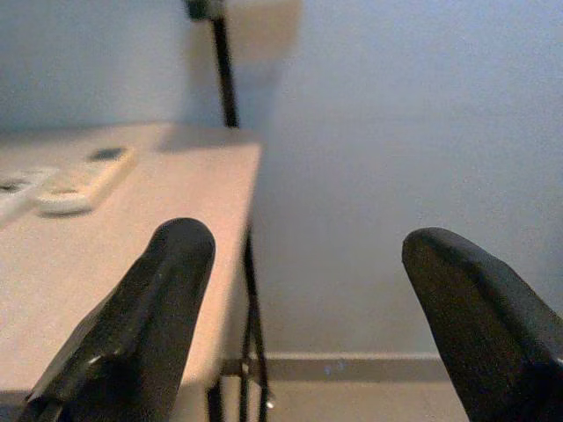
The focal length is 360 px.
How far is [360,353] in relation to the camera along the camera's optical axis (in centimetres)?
87.7

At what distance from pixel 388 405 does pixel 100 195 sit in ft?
2.694

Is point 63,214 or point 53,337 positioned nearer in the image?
point 53,337

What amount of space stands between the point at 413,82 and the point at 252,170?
31.2 cm

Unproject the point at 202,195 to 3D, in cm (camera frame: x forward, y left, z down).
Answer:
(33.5, 7.9, -1.6)

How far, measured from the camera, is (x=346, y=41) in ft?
1.649

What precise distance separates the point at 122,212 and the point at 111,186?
0.197ft

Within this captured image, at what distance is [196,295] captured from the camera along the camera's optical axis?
0.088m

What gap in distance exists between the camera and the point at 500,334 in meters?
0.063

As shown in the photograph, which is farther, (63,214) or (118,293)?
(63,214)

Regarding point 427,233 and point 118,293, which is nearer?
point 118,293

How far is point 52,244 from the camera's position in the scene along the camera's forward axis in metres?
0.265

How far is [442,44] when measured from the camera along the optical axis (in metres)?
0.508

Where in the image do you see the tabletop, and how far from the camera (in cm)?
(133, 229), 28.3 cm

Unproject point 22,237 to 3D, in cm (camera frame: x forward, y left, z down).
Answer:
(27.4, 20.5, 1.9)

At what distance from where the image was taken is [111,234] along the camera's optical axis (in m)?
0.277

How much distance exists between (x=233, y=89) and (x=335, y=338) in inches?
24.17

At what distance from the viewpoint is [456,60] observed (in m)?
0.520
